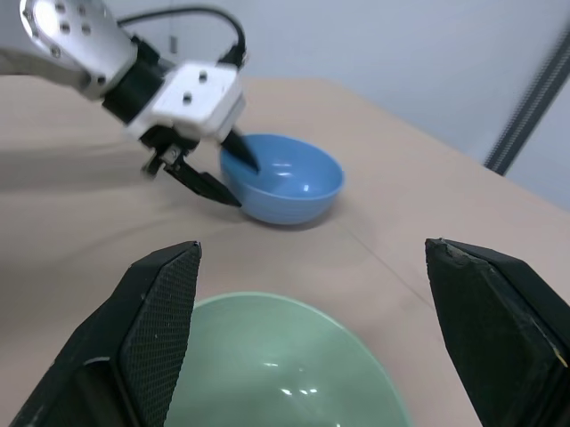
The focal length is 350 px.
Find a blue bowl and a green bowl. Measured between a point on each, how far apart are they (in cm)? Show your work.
Blue bowl: at (290, 182), depth ≈ 40.1 cm
Green bowl: at (275, 364), depth ≈ 22.4 cm
Gap across the image ≈ 13.2 cm
Depth gap = 40.1 - 22.4 = 17.7 cm
Distance = sqrt(gap across the image^2 + depth gap^2) = sqrt(13.2^2 + 17.7^2) = 22.1 cm
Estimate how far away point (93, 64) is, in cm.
23.1
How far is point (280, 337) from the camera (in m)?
0.219
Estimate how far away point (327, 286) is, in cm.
30.4
